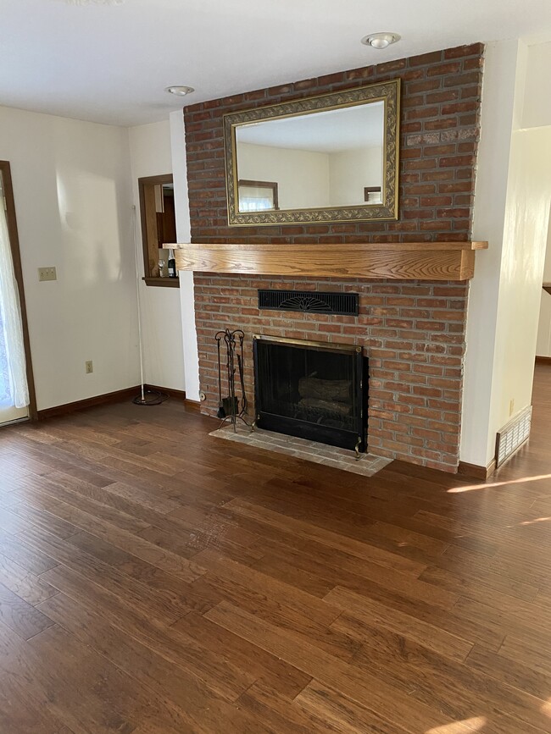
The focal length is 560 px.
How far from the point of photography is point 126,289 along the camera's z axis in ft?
16.7

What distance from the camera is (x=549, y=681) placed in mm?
1788

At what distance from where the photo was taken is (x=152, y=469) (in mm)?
3535

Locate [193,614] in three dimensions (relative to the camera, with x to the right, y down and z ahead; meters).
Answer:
(-0.32, 0.96, 2.16)

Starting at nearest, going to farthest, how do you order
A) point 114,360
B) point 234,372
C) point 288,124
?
point 288,124, point 234,372, point 114,360

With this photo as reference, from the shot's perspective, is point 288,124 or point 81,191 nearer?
point 288,124

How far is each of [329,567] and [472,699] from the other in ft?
2.69

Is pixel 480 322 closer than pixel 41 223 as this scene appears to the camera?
Yes

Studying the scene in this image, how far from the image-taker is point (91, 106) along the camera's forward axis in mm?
4008

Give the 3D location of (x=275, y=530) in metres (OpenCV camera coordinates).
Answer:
(0.00, 0.81, 2.76)

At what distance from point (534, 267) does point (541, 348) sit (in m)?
3.10

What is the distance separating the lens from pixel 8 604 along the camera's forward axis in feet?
7.41

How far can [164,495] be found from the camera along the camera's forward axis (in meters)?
3.17

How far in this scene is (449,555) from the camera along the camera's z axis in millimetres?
2504

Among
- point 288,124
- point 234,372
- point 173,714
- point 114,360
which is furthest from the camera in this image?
point 114,360

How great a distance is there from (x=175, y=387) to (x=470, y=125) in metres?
3.24

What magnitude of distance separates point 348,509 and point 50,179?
11.3 ft

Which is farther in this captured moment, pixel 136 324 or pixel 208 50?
pixel 136 324

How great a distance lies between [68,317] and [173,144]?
1.66 m

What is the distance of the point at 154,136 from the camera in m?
4.66

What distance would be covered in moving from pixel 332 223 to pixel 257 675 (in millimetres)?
2565

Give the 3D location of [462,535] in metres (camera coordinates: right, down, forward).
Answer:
(0.90, 0.81, 2.67)

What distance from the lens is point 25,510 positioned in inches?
120
